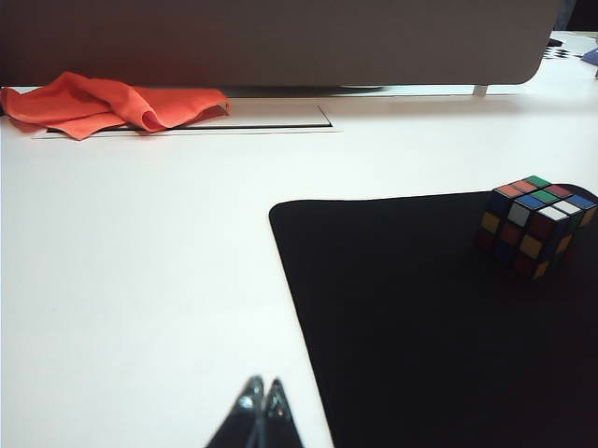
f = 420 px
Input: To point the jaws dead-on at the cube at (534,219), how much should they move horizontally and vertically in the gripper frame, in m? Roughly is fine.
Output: Move 0.18 metres right and 0.07 metres down.
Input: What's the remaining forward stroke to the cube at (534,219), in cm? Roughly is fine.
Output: About 22 centimetres.
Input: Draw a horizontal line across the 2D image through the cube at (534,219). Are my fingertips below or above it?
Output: In the 2D image, the fingertips are below the cube at (534,219).
